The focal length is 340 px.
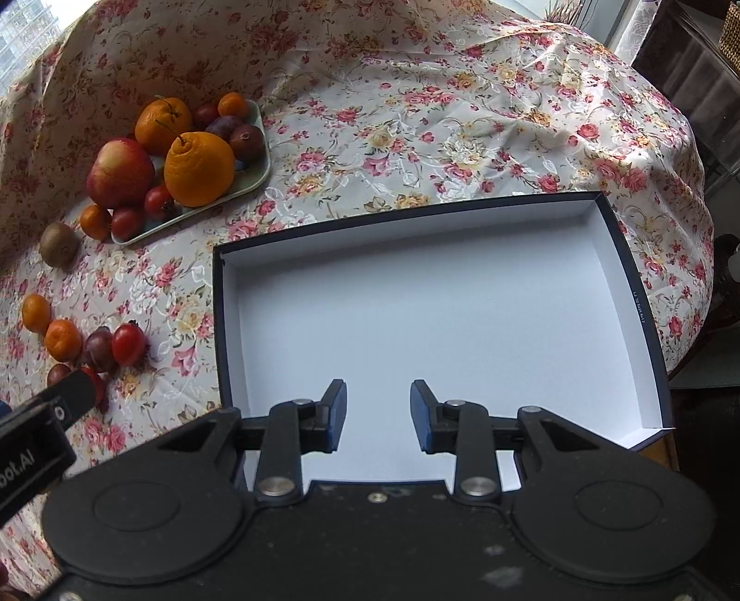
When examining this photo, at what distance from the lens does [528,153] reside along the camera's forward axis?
1.007 ft

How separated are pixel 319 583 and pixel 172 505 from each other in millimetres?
29

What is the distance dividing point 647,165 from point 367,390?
336 millimetres

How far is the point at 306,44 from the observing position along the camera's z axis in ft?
0.98

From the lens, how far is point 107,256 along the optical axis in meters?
0.28

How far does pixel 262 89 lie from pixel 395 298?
0.29m

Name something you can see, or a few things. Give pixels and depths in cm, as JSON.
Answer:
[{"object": "white box", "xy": [648, 342], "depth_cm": 22.0}]

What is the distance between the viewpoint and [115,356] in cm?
22.1

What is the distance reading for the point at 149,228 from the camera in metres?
0.28

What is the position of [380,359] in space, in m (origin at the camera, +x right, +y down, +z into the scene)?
(0.001, 0.040, 0.246)

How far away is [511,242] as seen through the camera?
0.898 ft

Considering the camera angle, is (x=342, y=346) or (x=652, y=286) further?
(x=652, y=286)

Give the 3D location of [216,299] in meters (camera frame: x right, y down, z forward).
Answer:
(-0.113, -0.002, 0.220)

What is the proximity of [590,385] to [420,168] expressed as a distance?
0.24m

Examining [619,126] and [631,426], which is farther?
[619,126]

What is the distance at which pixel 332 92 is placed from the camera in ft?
1.13

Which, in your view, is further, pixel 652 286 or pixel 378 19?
pixel 378 19

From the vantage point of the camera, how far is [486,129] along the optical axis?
0.995 ft
